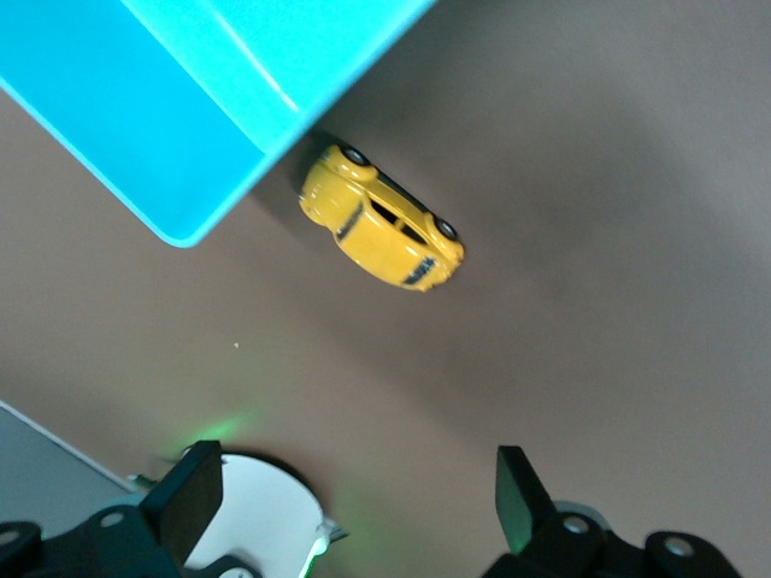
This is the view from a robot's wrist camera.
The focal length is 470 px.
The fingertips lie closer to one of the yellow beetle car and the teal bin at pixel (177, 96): the yellow beetle car.
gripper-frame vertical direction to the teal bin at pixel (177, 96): Up.
